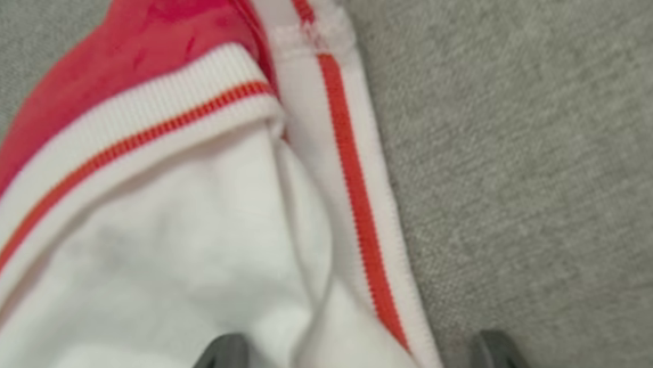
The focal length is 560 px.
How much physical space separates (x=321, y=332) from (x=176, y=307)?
0.027 meters

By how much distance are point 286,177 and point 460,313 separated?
0.119 feet

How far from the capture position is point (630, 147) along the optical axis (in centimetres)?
8.1

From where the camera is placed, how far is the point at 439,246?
89mm

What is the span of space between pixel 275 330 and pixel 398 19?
5.8 centimetres

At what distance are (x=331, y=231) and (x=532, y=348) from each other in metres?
0.037

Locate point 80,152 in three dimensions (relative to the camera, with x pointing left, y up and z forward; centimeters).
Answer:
(4.1, 0.5, 9.8)

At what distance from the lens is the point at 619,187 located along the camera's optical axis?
0.262ft

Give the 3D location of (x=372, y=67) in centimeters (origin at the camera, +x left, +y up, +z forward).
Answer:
(-0.8, 2.0, 10.4)

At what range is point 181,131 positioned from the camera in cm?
9.5

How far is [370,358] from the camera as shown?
0.088 m

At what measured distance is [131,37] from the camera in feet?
0.351

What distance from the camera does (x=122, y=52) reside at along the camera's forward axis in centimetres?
10.5

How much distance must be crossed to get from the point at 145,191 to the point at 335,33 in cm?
4.2

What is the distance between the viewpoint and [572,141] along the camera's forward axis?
8.5 centimetres

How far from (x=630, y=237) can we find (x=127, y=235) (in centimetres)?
7.9

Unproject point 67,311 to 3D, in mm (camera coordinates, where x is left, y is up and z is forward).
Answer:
(47, -23, 101)

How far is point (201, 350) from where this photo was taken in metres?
0.098
